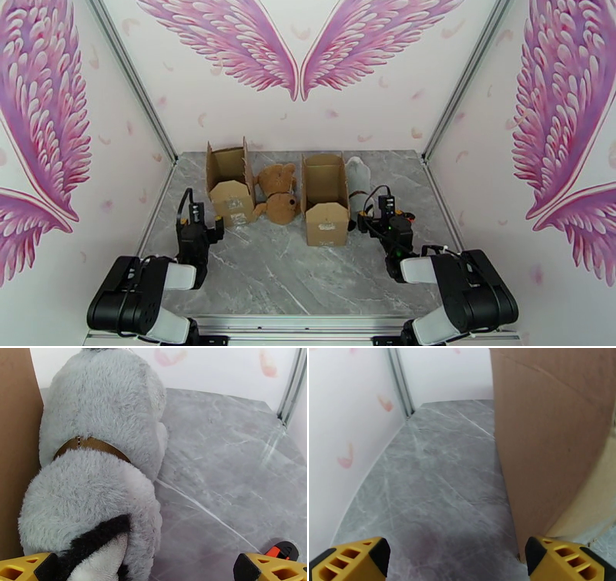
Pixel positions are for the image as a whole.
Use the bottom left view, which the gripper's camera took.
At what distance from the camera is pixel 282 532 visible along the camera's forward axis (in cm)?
19.7

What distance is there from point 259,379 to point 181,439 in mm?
277

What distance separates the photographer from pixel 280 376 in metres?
0.39

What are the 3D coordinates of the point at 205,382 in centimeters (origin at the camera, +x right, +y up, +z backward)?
(11.3, 17.9, -41.8)

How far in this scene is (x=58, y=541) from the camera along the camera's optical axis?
0.268ft

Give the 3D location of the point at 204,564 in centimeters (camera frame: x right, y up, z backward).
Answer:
(4.8, -9.3, -17.3)

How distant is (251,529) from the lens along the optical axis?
201mm

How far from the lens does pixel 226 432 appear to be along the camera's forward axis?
1.073 feet

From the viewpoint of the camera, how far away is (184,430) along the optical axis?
320 mm

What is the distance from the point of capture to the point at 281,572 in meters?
0.07

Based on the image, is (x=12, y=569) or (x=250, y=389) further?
(x=250, y=389)

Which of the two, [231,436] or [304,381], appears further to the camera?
[304,381]

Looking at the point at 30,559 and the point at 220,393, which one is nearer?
the point at 30,559

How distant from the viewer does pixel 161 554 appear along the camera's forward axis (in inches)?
7.06

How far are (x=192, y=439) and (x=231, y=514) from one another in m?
0.13

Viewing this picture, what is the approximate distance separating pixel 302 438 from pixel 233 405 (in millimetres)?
186

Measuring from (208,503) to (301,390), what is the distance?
0.39 metres
